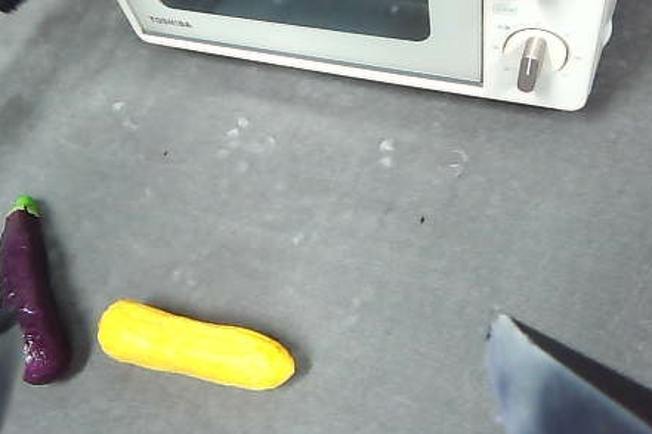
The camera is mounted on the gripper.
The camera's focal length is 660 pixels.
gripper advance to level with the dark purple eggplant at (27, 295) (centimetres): 29.0
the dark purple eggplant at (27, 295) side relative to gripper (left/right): left
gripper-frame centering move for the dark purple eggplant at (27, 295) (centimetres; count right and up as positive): [-15.8, -15.7]
